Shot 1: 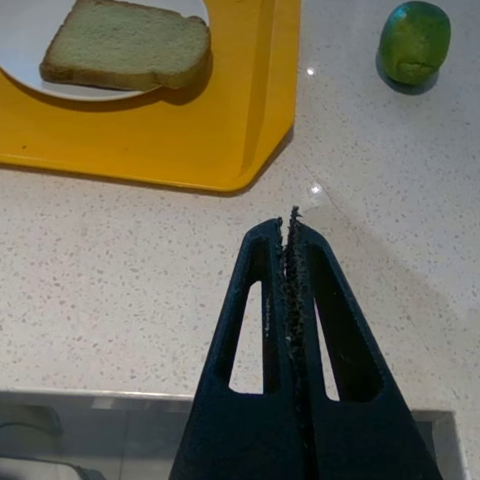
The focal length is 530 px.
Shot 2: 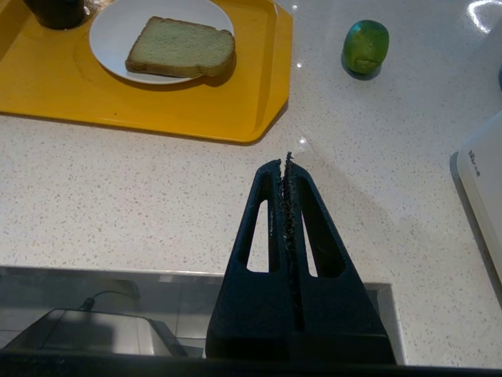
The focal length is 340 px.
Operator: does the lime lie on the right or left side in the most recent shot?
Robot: right
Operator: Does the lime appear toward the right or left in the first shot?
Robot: right
